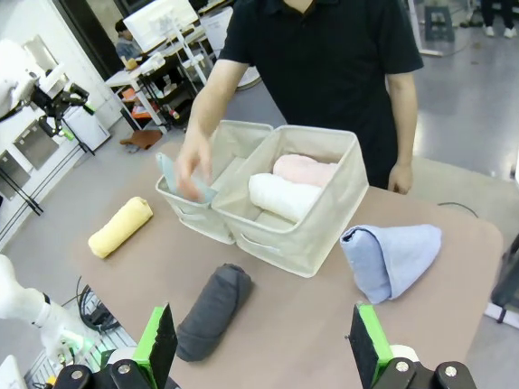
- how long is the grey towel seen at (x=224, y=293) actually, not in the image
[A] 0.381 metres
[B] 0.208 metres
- [B]
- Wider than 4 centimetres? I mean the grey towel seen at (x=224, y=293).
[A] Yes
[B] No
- [A]
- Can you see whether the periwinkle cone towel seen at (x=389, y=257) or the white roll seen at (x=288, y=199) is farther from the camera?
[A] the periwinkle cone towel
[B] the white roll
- [B]
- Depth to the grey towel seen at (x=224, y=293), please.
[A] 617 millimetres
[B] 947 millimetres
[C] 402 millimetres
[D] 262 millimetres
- [A]
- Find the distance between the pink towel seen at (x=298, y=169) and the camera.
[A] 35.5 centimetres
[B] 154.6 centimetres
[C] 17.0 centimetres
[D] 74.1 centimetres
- [D]
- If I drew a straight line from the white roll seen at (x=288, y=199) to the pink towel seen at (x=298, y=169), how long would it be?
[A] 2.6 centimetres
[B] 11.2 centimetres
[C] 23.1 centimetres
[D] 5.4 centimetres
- [B]
